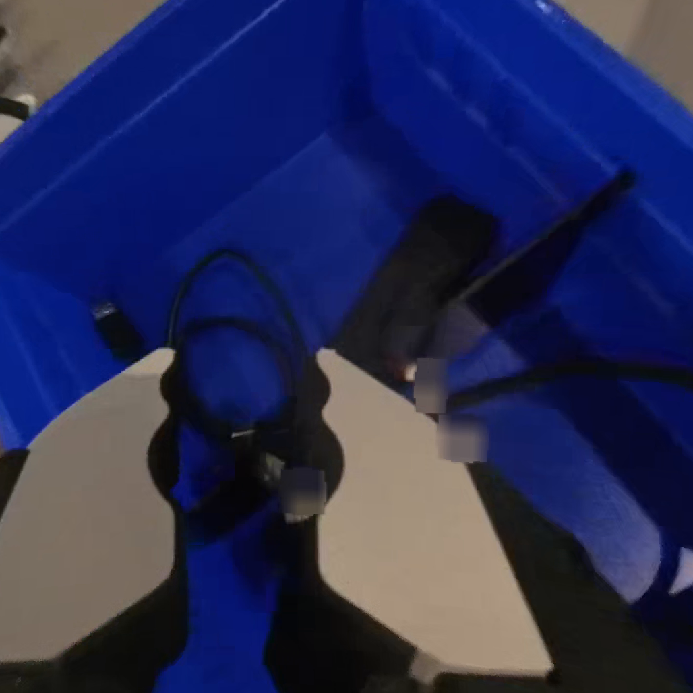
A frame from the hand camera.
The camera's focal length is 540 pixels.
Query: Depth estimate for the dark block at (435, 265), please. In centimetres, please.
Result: Approximately 25.2 centimeters
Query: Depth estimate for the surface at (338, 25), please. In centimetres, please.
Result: Approximately 24.8 centimeters
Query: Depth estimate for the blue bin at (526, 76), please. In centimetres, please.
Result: Approximately 19.5 centimeters
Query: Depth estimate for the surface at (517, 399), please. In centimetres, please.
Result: Approximately 24.5 centimeters
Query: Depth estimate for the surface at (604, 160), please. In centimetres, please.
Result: Approximately 18.8 centimeters
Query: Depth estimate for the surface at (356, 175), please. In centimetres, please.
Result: Approximately 28.4 centimeters
